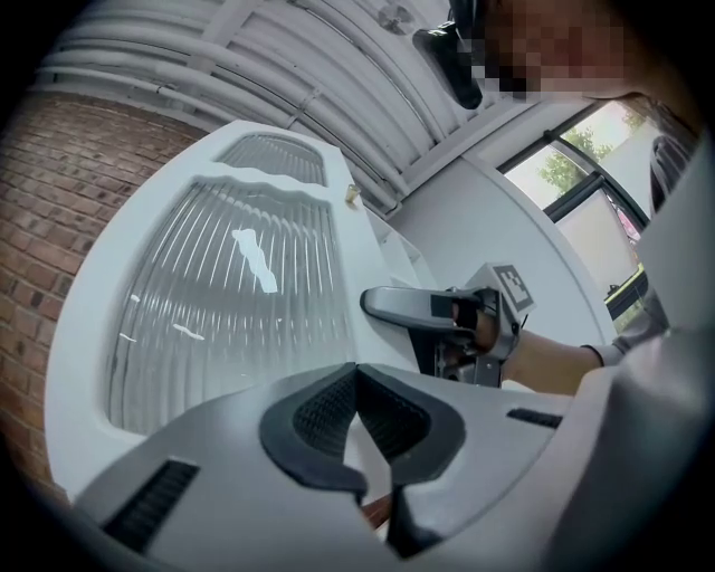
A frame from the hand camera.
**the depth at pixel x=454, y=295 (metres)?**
About 0.132 metres.

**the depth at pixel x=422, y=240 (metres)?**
About 1.319 metres.

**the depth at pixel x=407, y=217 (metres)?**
About 1.490 metres.

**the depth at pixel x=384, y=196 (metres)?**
About 1.230 metres.

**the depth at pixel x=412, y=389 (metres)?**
About 0.070 metres.

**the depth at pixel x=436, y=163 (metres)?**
About 1.226 metres.

